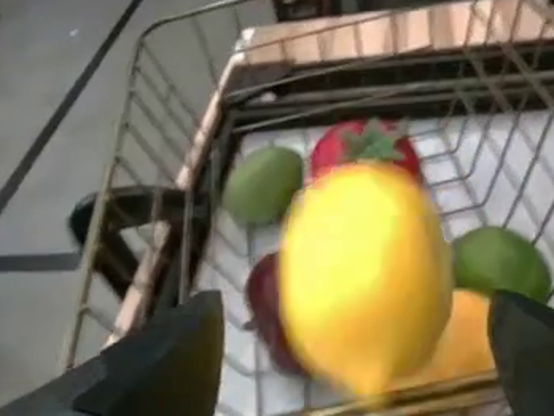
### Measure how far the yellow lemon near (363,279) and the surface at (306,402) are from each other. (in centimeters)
Straight line: 15 cm.

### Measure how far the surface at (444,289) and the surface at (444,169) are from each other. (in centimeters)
Straight line: 23 cm.

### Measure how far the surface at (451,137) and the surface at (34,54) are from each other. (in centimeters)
Straight line: 283 cm.

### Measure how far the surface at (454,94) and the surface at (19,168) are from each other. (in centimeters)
Straight line: 199 cm.

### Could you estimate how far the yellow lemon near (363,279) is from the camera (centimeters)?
Roughly 13 cm.

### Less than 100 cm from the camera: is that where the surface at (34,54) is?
No

